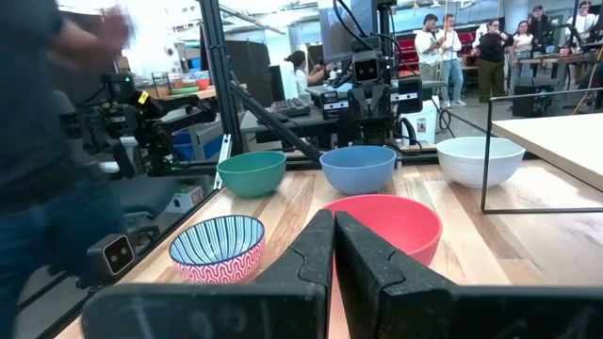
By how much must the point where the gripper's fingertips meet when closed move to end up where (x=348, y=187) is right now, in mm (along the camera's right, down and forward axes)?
(72, 13, 466)

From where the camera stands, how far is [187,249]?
1.337 feet

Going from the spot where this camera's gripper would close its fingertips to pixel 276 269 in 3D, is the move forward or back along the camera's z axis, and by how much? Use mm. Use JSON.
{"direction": "back", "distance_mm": 45}

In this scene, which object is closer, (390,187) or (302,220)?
(302,220)

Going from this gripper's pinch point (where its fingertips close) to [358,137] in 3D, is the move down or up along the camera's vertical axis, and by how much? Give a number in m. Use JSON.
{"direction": "up", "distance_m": 0.105}

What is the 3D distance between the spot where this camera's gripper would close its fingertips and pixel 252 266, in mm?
292

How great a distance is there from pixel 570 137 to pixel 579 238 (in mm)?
165

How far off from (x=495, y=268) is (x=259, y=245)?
288mm

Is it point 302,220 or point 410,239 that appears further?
point 302,220

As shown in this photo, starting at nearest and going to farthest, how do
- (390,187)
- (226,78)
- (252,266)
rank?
(252,266), (390,187), (226,78)

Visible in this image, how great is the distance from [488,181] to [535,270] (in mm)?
206

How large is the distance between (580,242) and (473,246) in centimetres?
13.4

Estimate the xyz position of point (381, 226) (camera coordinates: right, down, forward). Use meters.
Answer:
(0.105, 0.076, 0.418)

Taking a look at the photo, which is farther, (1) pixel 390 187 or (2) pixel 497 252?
(1) pixel 390 187

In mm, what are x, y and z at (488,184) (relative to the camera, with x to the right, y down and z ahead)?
(329, 23, 542)

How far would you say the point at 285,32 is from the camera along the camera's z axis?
12.618 feet

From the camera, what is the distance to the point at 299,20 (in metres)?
3.802

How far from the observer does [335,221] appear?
94mm

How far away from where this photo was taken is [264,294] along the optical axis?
1.40 inches

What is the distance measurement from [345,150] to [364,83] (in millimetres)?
158

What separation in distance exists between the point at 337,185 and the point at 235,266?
28.6 cm

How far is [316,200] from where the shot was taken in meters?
0.609

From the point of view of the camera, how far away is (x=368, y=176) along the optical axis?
1.830ft

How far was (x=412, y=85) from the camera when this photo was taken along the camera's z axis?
565 mm

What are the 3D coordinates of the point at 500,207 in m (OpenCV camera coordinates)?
(0.327, 0.061, 0.503)

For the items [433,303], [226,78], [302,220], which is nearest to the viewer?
[433,303]

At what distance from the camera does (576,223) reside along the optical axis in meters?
0.438
